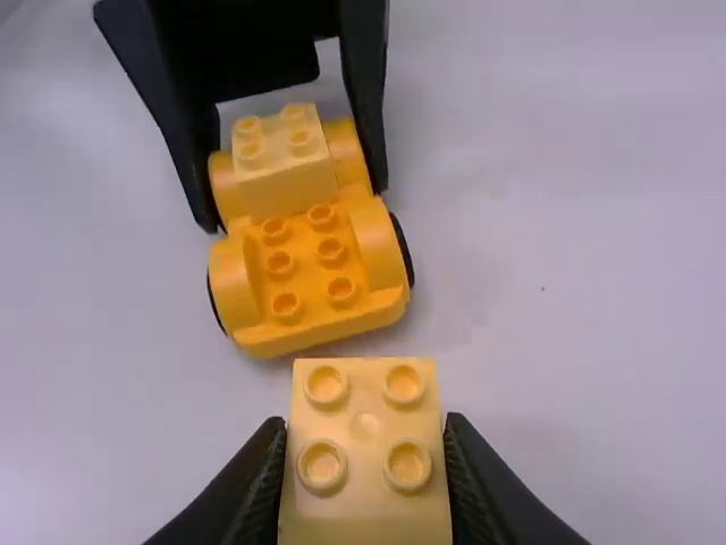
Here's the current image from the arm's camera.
<question>Distance of the spot at [176, 108] from camera < 110 mm?</question>
<answer>No</answer>
<question>Estimate the camera's range to the spot at [668, 503]. Use millimeters.</question>
<answer>107 mm</answer>
<question>Determine whether the spot at [618, 164] is located at a distance greater than 110 mm from the camera.</question>
<answer>Yes</answer>
<question>Can you tell how far the spot at [461, 38] is from the camera, in millimeters?</question>
<answer>257 mm</answer>
